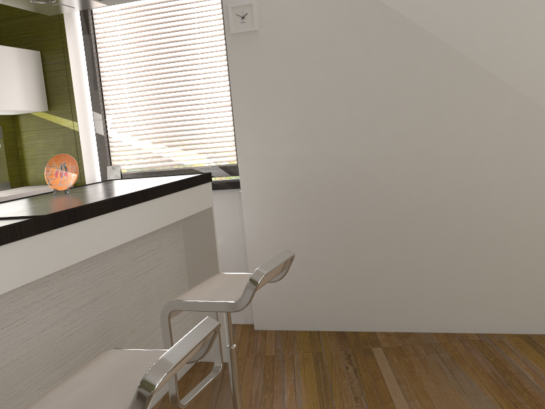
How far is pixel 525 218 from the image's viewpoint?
3359mm

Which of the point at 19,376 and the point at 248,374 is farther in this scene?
the point at 248,374

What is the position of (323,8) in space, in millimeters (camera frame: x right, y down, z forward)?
(308, -1187, 3485)

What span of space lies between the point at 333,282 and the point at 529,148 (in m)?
1.42

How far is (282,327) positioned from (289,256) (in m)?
1.69

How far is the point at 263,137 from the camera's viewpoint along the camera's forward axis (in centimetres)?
371

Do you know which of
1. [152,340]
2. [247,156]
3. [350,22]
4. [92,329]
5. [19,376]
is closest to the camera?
[19,376]

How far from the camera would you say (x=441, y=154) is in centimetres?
343

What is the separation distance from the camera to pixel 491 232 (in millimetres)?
3421

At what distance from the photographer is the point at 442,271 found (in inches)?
139

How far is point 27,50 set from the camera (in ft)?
13.2

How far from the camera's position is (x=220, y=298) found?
214cm

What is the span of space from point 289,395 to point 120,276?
104 centimetres

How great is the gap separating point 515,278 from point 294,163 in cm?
149

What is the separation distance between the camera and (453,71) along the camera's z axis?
11.0 feet

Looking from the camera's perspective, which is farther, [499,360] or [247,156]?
[247,156]

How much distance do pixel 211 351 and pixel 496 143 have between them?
2062 millimetres

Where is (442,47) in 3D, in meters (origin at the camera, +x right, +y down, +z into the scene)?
(0.98, -0.91, 3.34)

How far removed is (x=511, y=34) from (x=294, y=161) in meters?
1.44

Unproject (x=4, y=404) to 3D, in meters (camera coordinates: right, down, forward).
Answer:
(-0.92, 0.68, 1.95)

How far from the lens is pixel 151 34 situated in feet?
13.6

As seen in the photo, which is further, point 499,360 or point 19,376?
point 499,360

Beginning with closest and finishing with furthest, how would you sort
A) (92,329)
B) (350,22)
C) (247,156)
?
(92,329) < (350,22) < (247,156)
